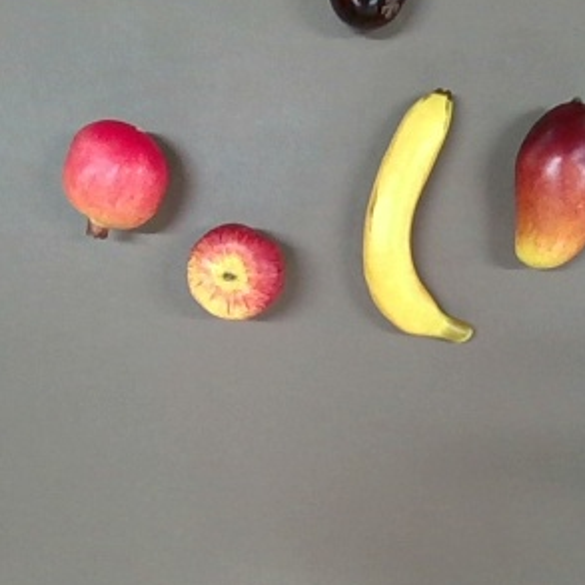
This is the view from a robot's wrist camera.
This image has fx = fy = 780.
Input: How long would a straight line from the banana at (396,286) to the apple at (236,268) be? Roughly is fine. Don't use digits.
Output: twelve centimetres
Input: Planning a pinch grasp on the apple at (236,268): how wide is it? Roughly is fine. Don't use digits.
Output: seven centimetres
Input: How far does the camera sit from the apple at (236,268)? Roughly is fine. Don't use digits.
Output: fifty-seven centimetres
Input: Tell me the distance between the camera and the banana at (396,286). Roughly is fine. Don't use digits.
Output: fifty-nine centimetres
